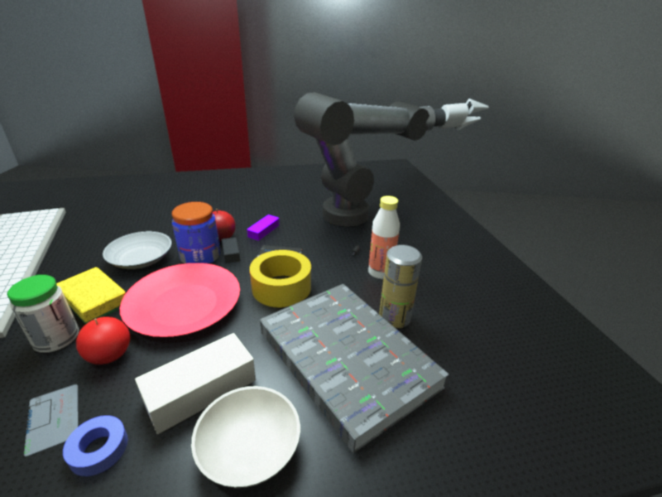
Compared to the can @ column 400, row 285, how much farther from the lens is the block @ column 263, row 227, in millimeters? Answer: about 280 mm
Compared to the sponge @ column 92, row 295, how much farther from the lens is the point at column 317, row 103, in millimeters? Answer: about 110 mm
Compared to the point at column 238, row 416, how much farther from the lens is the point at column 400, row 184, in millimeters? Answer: about 658 mm
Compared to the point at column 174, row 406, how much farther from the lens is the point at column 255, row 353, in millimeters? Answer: about 117 mm
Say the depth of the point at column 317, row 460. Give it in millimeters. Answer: about 455 mm
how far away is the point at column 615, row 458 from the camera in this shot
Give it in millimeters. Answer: about 467 mm
